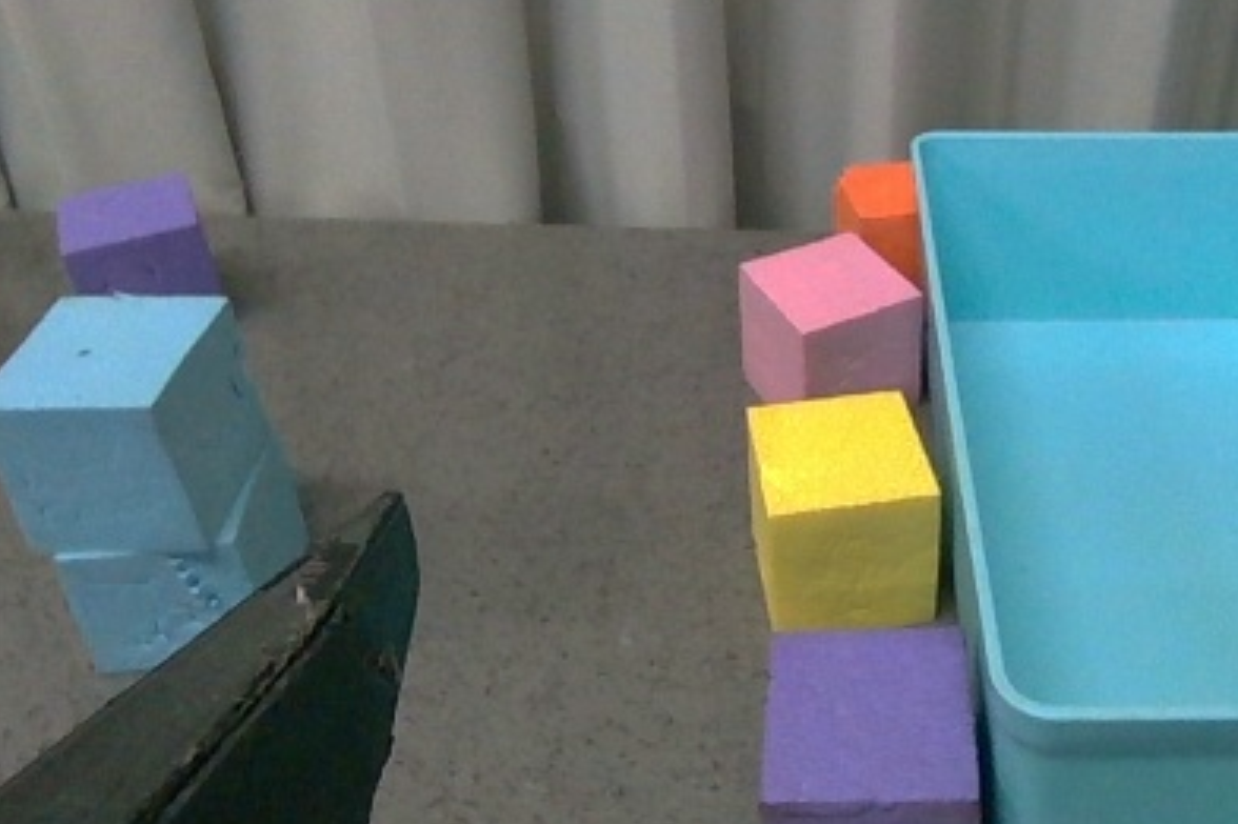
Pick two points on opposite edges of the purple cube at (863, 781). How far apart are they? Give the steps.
True span ≈ 5.8 cm
Edge pixels: (761, 787), (978, 776)
Apparent span = √((978 − 761)² + (787 − 776)²) = 217 px
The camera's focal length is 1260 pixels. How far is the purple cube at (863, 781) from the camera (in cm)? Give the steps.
Distance = focal length × true span ÷ apparent span = 1260 × 5.8 ÷ 217 = 33.7 cm
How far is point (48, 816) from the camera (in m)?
0.07
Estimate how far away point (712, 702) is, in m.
0.43
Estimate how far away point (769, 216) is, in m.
0.77
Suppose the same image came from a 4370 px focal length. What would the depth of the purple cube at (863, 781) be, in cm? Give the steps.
Distance = focal length × true span ÷ apparent span = 4370 × 5.8 ÷ 217 = 116.8 cm
